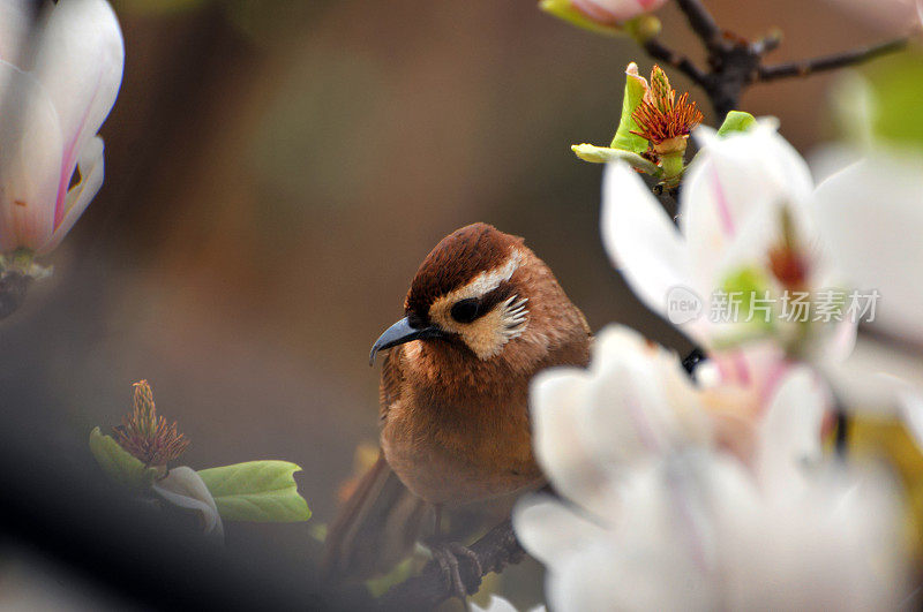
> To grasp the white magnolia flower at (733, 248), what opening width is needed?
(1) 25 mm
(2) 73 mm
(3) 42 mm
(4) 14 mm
2
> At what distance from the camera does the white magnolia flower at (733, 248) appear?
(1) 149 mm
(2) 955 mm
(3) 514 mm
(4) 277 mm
4
